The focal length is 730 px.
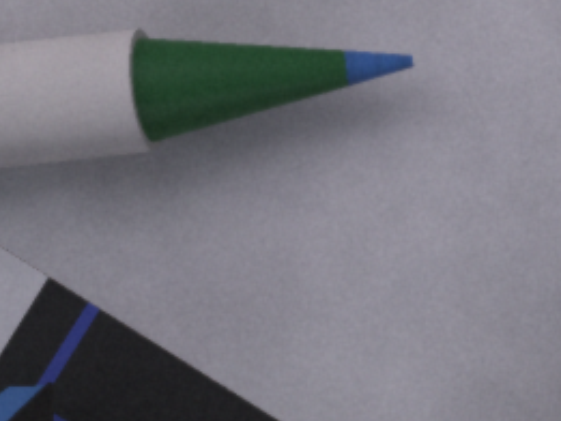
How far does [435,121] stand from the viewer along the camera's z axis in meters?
0.119

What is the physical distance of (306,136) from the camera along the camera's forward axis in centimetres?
12.1

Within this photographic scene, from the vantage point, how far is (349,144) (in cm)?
12.1

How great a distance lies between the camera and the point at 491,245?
121 mm

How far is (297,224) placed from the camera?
123mm
